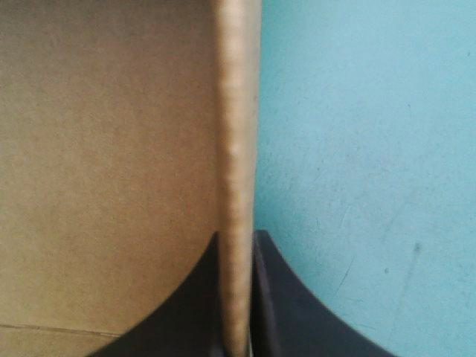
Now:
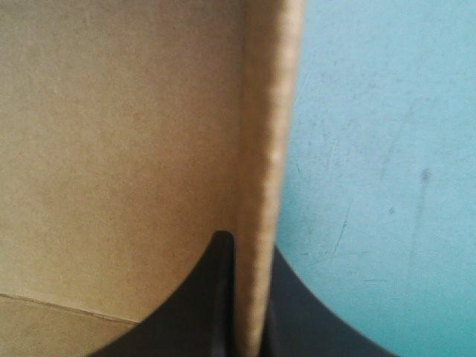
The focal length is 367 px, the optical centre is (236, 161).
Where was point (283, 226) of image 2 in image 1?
[297, 264]
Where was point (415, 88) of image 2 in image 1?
[418, 178]
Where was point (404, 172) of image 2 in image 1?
[400, 242]
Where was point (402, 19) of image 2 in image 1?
[414, 126]
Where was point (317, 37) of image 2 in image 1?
[347, 127]
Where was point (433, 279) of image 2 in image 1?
[413, 335]
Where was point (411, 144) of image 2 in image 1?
[409, 220]
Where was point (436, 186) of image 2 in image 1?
[426, 258]
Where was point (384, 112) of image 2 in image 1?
[391, 192]
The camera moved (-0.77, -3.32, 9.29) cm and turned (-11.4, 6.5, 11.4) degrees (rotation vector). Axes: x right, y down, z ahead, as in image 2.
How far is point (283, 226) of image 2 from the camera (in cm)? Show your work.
Match in image 1: (297, 264)
Lens distortion: small
With the camera's turn undone = (297, 264) rotated by (11.4, -6.5, -11.4) degrees = (265, 179)
Disparity in y = 179 − 226 = -47 px
Pixels from centre = 179 − 161 = 18 px
Depth = (focal length × move down − pixels from centre × move ahead) / disparity = (367 × (-3.32) − 18 × 9.29) / (-47) = (-1218.44 − 167.22) / (-47) = -1385.66 / (-47) = 29.5 cm
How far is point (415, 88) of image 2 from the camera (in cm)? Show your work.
Match in image 1: (418, 178)
Lens distortion: small
With the camera's turn undone = (418, 178) rotated by (11.4, -6.5, -11.4) degrees = (364, 74)
Disparity in x = 364 − 415 = -51 px
Pixels from centre = 364 − 236 = 128 px
Depth = (focal length × move right − pixels from centre × move ahead) / disparity = (367 × (-0.77) − 128 × 9.29) / (-51) = (-282.59 − 1189.12) / (-51) = -1471.71 / (-51) = 28.9 cm
